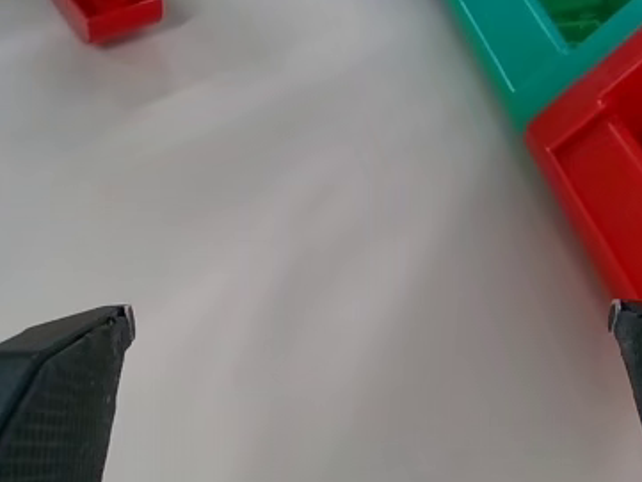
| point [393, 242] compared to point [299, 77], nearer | Point [393, 242]. |
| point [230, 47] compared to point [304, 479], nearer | Point [304, 479]. |
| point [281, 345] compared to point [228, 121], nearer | Point [281, 345]. |
